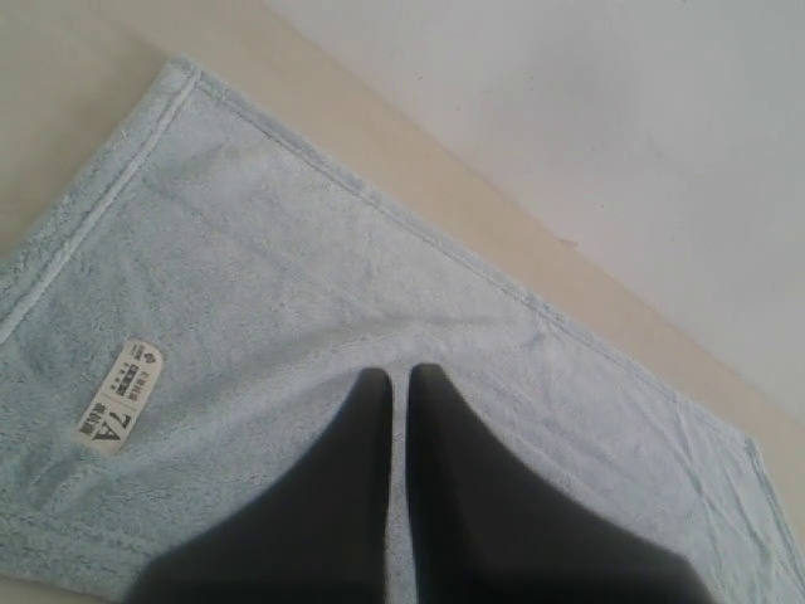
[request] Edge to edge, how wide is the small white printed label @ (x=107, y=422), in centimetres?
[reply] I'd put it at 2.0 centimetres.
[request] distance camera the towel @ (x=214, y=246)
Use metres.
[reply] About 0.378 metres.
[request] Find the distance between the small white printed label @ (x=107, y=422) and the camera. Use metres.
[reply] Estimated at 0.274 metres.
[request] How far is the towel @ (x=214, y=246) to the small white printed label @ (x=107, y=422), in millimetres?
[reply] I'd say 133 millimetres.
